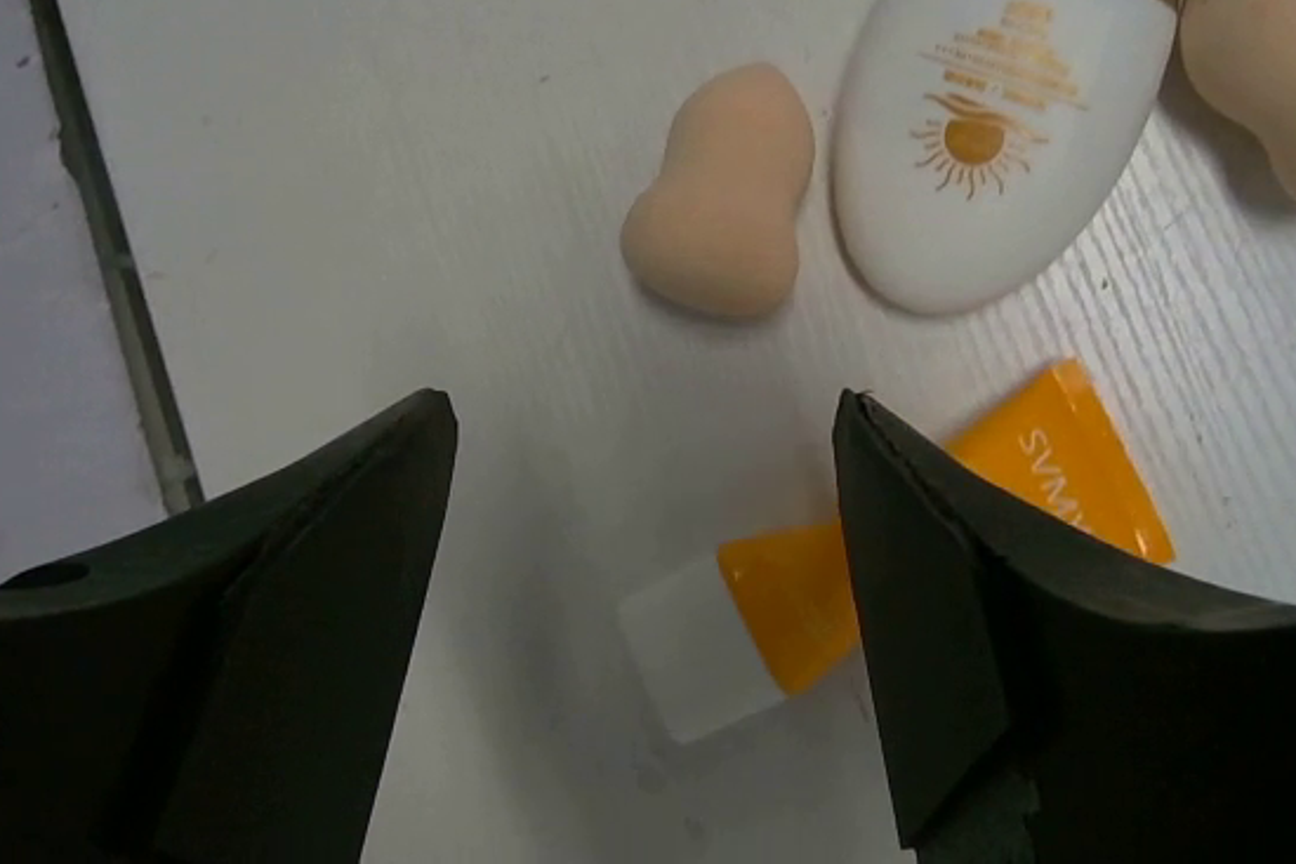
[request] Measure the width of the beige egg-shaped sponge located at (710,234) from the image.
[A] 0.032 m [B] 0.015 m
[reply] A
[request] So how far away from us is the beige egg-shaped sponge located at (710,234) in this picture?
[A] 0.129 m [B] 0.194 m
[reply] B
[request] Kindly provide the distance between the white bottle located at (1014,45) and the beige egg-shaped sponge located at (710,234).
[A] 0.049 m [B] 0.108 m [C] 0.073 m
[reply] C
